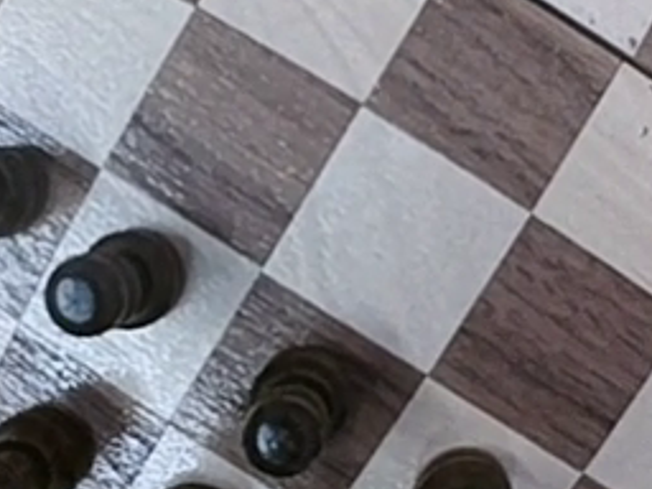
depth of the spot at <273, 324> 13.5 cm
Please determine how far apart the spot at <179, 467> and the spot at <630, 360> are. 7.5 cm
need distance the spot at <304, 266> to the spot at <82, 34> 5.2 cm
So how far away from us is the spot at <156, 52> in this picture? 13.3 cm
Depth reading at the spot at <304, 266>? 13.4 cm
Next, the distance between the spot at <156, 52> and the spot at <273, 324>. 4.7 cm
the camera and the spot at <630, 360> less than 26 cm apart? yes
